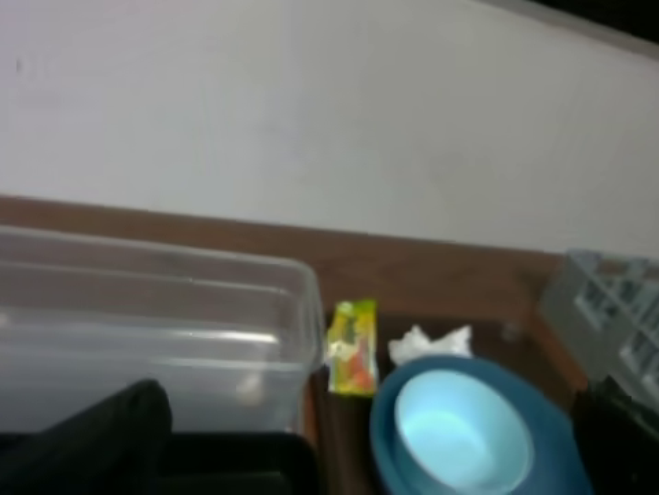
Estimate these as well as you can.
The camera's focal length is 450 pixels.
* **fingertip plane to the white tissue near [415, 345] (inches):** 12
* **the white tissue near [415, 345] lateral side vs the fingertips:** right
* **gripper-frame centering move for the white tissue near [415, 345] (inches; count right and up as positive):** [2, -9]
